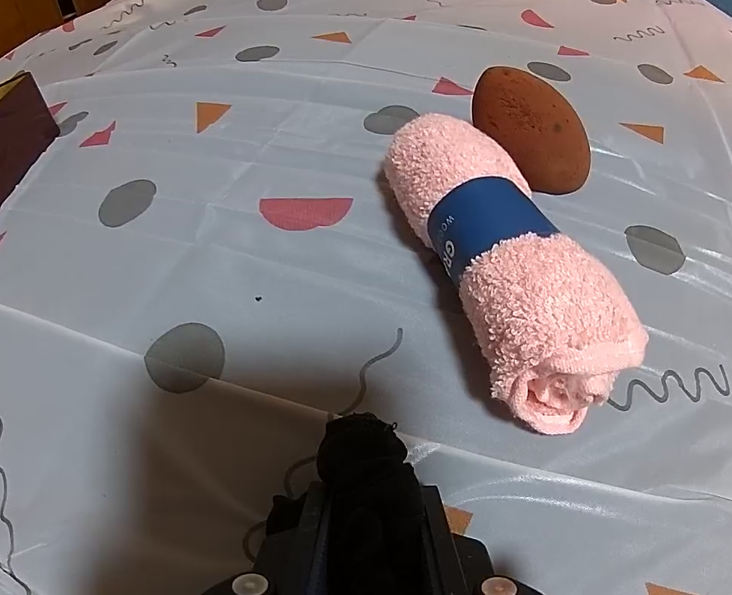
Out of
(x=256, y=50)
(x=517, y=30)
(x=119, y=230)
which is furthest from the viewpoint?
(x=517, y=30)

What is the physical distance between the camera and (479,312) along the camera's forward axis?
12.7 centimetres

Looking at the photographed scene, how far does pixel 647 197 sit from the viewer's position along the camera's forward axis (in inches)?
7.72

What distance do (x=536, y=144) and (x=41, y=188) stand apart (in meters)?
0.26

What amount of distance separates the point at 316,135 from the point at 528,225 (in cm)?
12.7

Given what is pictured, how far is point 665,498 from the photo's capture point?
0.368 feet

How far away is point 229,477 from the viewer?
0.12m

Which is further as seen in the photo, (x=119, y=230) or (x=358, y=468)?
(x=119, y=230)

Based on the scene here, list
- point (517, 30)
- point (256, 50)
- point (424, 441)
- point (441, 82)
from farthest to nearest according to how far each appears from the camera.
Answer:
point (517, 30), point (256, 50), point (441, 82), point (424, 441)

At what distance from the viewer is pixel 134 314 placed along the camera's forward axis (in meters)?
0.16

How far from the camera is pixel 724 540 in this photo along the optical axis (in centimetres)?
10.0

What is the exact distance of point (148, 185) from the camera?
20.4 cm

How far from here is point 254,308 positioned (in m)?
0.16

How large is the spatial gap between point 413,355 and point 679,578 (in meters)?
0.11

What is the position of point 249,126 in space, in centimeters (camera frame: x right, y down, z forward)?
(-6.1, -9.2, 22.8)

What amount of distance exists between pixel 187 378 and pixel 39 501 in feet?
0.23

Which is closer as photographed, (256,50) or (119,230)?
(119,230)

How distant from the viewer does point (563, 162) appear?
0.18 m

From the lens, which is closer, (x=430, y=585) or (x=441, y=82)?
(x=430, y=585)

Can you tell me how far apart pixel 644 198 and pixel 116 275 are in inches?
9.53

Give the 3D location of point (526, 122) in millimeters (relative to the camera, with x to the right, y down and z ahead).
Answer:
(62, -72, 167)

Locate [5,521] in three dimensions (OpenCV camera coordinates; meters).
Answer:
(-0.124, 0.069, 0.107)

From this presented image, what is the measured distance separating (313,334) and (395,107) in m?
0.15
